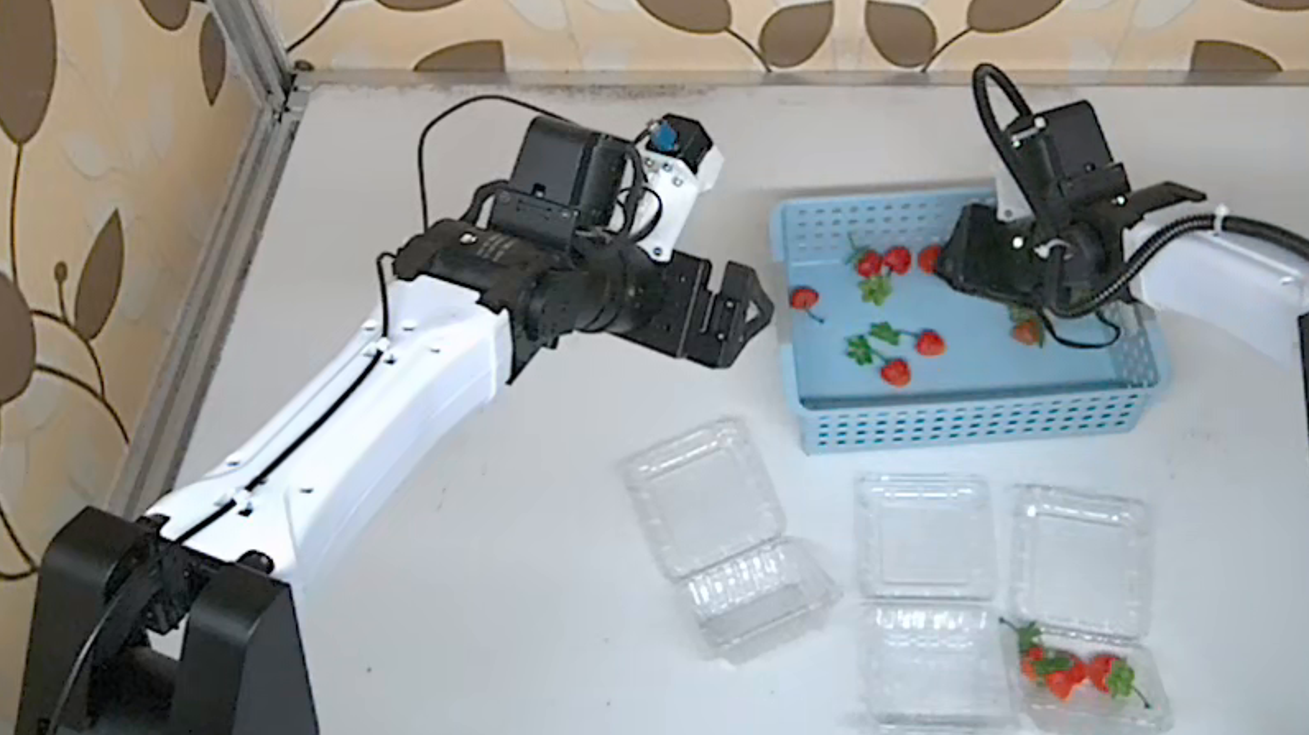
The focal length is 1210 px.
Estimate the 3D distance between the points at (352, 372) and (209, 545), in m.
0.10
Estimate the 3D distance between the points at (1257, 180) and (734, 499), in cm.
63.0
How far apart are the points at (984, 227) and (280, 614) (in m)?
0.62
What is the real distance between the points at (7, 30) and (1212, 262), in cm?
82.5
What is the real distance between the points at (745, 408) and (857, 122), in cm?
39.9
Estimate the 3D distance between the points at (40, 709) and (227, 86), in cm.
86.0
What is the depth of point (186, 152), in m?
1.08
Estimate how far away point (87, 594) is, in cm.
44.0
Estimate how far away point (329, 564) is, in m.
0.49
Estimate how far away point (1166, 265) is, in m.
0.72
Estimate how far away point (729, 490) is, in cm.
95.1
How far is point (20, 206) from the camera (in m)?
0.88
